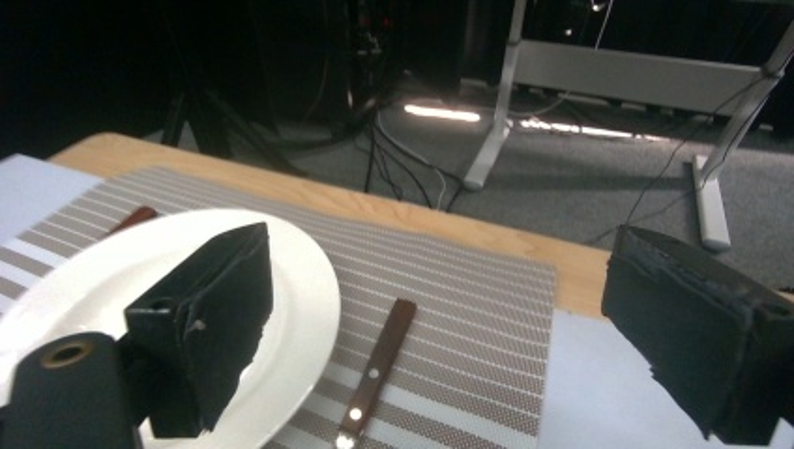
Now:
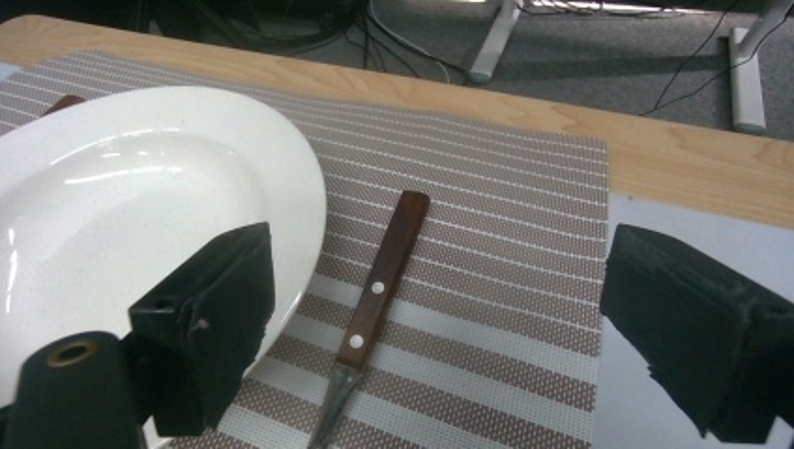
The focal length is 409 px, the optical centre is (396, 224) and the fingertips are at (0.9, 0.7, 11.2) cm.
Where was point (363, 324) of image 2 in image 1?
[361, 401]
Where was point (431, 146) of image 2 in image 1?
[420, 263]
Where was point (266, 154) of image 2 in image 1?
[296, 265]
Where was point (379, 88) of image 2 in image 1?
[382, 211]
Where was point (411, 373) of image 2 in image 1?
[394, 442]
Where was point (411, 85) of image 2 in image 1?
[408, 210]
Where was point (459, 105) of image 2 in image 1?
[445, 229]
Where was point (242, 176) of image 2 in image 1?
[276, 280]
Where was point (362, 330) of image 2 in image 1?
[360, 406]
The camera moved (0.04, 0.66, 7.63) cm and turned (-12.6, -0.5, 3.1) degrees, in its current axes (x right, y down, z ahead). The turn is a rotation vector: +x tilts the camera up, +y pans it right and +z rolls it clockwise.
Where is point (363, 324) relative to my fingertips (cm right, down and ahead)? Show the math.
Same point in image 1: (361, 401)
Lens distortion: small, but the parallax is too slight for a reliable depth
Depth by eye ≈ 18.0 cm
Right of the camera = (x − centre x) × depth ÷ focal length = (363 − 396) × 18.0 ÷ 409 = -1.5 cm
Down from the camera = (y − centre y) × depth ÷ focal length = (324 − 224) × 18.0 ÷ 409 = 4.4 cm
From the fingertips = (right, down, depth) − fingertips = (-1.5, 4.4, 18.0) − (0.9, 0.7, 11.2) = (-2.4, 3.7, 6.8) cm
Would the fingertips close on that exact spot? no
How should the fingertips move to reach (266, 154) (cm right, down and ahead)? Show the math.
Same point in image 1: (296, 265)
Lens distortion: small
With the camera's turn undone = (296, 265) rotated by (12.6, 0.5, -3.1) degrees = (300, 180)
Parallax in x = 300 − 266 = 34 px
Pixels from centre = 300 − 396 = -96 px
Depth = (focal length × move right − pixels from centre × move ahead) ÷ parallax = (409 × 0.04 − (-96) × 7.63) ÷ 34 = (16.36 − (-732.48)) ÷ 34 = 748.84 ÷ 34 = 22.0 cm
Right of the camera = (x − centre x) × depth ÷ focal length = (266 − 396) × 22.0 ÷ 409 = -7.0 cm
Down from the camera = (y − centre y) × depth ÷ focal length = (154 − 224) × 22.0 ÷ 409 = -3.8 cm
From the fingertips = (right, down, depth) − fingertips = (-7.0, -3.8, 22.0) − (0.9, 0.7, 11.2) = (-7.9, -4.5, 10.8) cm
Would the fingertips close on that exact spot? no
